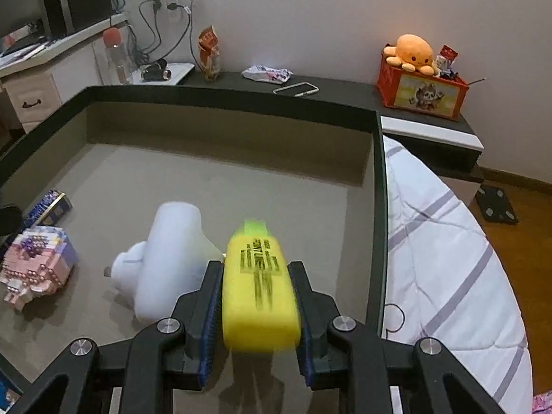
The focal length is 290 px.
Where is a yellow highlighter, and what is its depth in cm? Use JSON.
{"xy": [260, 312], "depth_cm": 8.1}
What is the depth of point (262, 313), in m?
0.08
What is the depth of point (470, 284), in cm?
15.0
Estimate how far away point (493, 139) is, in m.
1.11
